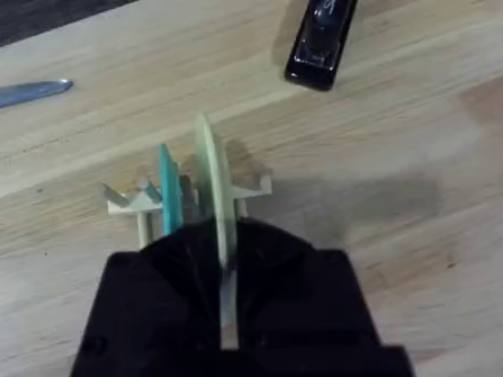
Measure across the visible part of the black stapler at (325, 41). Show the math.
Physical size: about 4.1 cm
Edges: (298, 33), (344, 47)
Apparent size = sqrt((344 - 298)^2 + (47 - 33)^2) = 48 px
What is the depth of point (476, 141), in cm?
33.3
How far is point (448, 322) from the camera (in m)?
0.305
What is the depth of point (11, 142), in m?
0.343
